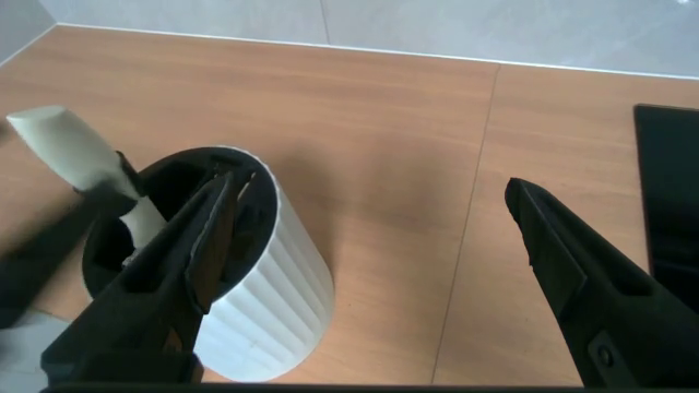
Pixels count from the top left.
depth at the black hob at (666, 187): 422 mm
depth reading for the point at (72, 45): 923 mm
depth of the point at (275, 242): 272 mm
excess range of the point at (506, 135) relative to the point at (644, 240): 118 mm
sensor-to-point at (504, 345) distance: 351 mm
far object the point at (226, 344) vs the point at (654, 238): the point at (654, 238)
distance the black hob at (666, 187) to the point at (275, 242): 460 mm
